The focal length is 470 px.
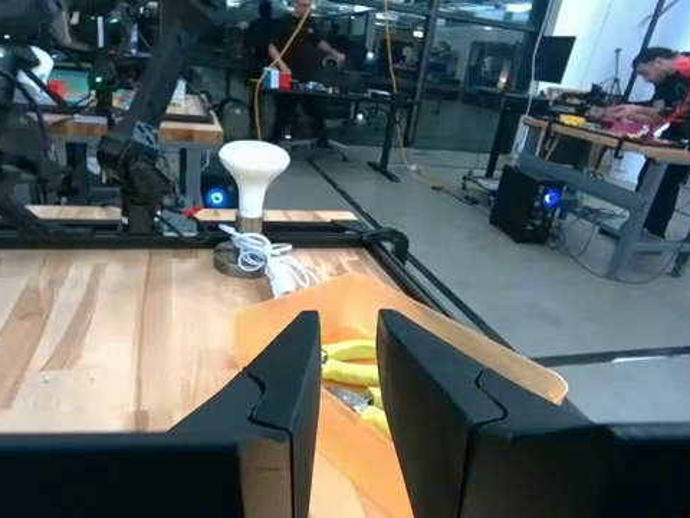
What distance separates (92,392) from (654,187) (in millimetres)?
3274

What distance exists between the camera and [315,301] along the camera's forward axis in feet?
1.684

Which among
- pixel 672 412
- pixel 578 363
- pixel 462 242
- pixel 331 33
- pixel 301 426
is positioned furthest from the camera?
pixel 331 33

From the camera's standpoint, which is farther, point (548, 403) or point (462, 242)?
point (462, 242)

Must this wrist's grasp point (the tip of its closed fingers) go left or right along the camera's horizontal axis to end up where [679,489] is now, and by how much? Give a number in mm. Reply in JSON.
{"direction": "right", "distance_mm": 24}

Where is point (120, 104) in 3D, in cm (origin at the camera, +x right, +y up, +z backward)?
(-77.9, 53.5, -156.0)

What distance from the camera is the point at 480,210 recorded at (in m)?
4.021

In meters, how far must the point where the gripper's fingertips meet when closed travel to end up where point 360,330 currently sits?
0.449

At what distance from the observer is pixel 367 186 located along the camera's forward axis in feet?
14.000

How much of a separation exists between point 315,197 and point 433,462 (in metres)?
3.634

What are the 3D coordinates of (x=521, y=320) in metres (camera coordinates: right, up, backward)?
(0.865, -0.301, -2.377)

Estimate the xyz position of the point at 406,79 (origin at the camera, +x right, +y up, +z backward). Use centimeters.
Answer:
(60.3, 178.3, -469.2)

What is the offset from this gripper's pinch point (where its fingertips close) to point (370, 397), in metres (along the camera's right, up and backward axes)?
(0.020, -0.110, -0.324)

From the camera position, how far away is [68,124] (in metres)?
1.436

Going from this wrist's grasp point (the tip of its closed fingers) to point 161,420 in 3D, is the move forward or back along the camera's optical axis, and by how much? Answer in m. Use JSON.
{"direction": "forward", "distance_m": 0.279}

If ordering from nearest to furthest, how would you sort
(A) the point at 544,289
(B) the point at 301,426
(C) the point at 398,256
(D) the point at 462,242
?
1. (B) the point at 301,426
2. (C) the point at 398,256
3. (A) the point at 544,289
4. (D) the point at 462,242

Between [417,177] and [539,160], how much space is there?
1387 millimetres

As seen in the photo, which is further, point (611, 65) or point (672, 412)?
point (611, 65)

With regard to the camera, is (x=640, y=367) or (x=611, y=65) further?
(x=611, y=65)

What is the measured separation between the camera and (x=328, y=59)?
13.186 ft

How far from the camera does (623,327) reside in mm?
2478

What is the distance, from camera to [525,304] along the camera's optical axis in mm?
2552

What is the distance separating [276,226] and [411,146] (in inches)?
181.20

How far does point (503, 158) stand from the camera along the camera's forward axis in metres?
4.631

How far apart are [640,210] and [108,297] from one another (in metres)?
3.154

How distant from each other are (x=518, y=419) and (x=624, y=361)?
2474 mm

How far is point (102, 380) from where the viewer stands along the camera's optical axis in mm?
420
